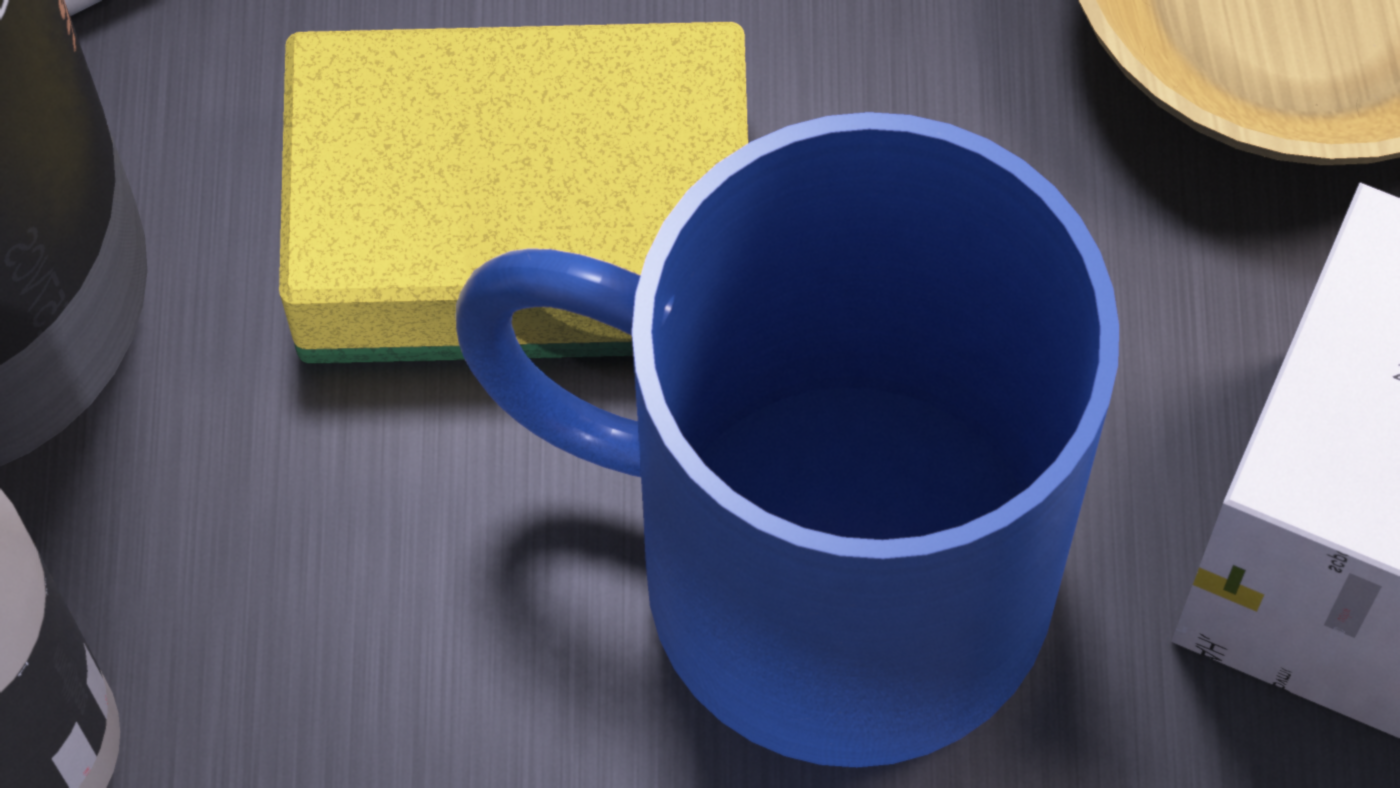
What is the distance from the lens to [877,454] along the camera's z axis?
2.182 feet

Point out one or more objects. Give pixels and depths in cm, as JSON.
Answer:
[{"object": "sponge", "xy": [486, 170], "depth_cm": 65.9}]

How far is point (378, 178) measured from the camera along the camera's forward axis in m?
0.658

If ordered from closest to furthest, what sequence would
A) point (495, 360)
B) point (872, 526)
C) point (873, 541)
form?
1. point (873, 541)
2. point (495, 360)
3. point (872, 526)

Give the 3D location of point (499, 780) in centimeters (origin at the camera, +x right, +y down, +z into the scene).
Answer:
(-3.7, 7.2, 64.5)

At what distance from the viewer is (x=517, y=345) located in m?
0.621

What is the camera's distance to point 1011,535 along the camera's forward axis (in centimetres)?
54.9

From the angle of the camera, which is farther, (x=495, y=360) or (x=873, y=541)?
(x=495, y=360)

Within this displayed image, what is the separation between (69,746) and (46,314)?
0.080m

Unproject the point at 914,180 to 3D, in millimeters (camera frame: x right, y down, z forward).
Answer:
(36, -36, 585)

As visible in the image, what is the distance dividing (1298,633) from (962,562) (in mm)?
100

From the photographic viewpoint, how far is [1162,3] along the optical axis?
2.302 ft

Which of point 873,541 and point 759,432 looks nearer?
point 873,541

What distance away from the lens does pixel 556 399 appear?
63.4 centimetres

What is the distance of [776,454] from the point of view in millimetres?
665

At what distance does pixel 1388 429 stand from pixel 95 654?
24.5 cm

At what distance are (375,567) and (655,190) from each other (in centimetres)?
9.0

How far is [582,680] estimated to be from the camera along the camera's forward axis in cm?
65.2
